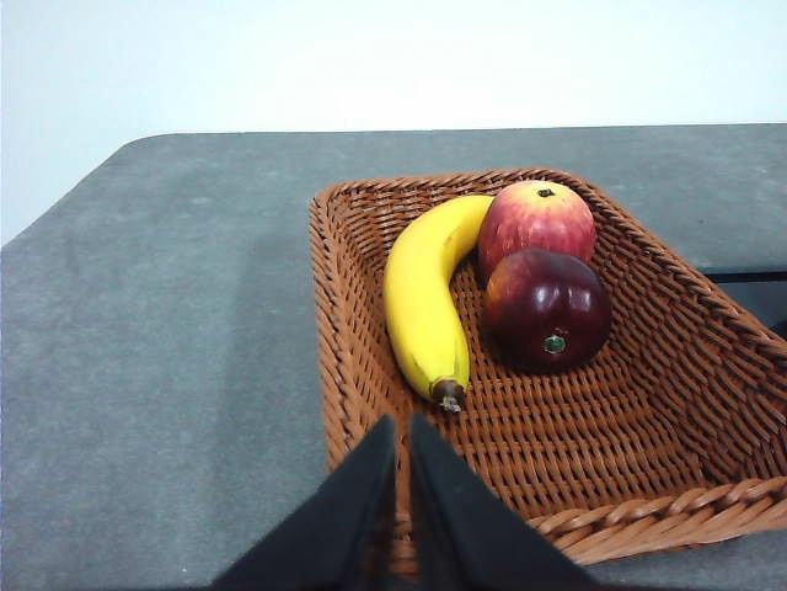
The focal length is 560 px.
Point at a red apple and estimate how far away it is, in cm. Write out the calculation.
Location: (535, 222)
Endpoints: (479, 233), (591, 215)
Size in the image = √((591 - 479)² + (233 - 215)²) = 113 px
True size ≈ 6.5 cm
Distance = focal length × true size / size in the image = 560 × 6.5 / 113 = 32.2 cm
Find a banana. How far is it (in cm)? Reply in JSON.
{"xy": [424, 297], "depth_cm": 29.1}
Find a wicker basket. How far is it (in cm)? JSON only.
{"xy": [664, 371], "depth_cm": 27.8}
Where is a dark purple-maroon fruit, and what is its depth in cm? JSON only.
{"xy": [547, 309], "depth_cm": 26.9}
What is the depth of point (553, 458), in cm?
24.9
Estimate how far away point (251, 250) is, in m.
0.43
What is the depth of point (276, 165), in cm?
59.2
